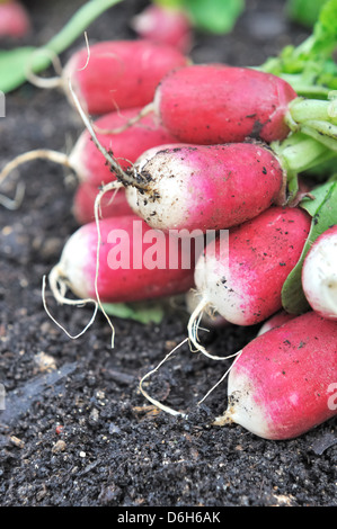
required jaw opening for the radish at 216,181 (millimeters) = 23
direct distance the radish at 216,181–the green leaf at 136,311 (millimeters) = 58
